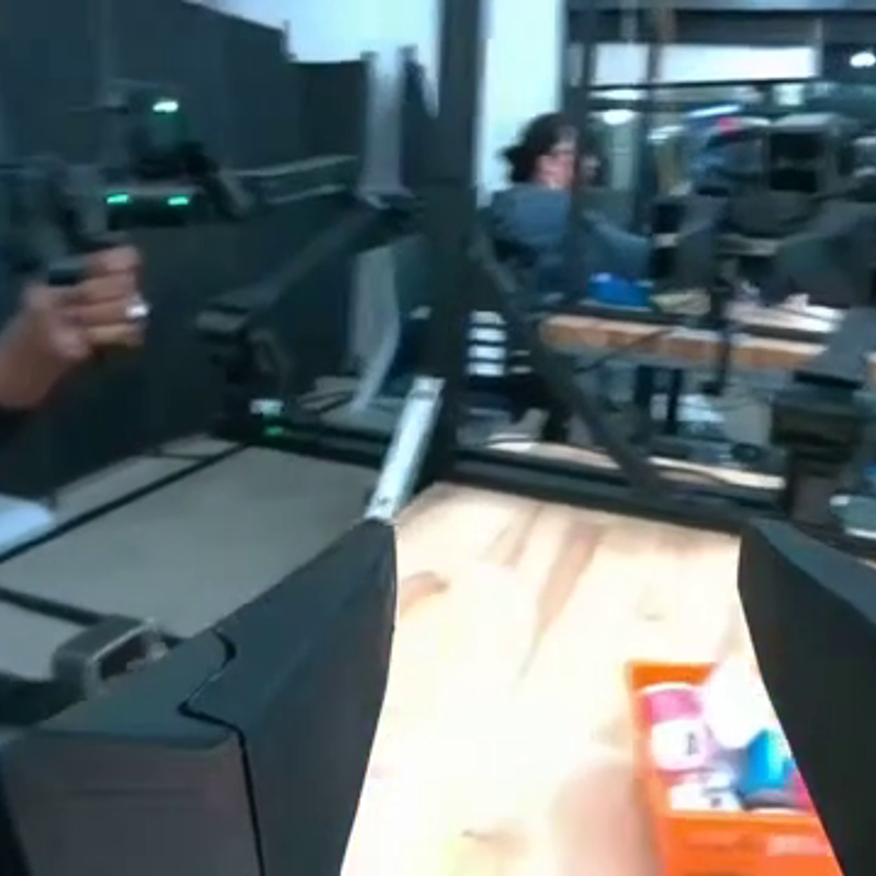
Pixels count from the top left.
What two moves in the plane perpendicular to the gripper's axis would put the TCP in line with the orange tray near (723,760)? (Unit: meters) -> 0.090m right / 0.225m down
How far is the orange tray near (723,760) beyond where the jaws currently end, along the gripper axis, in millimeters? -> 203mm
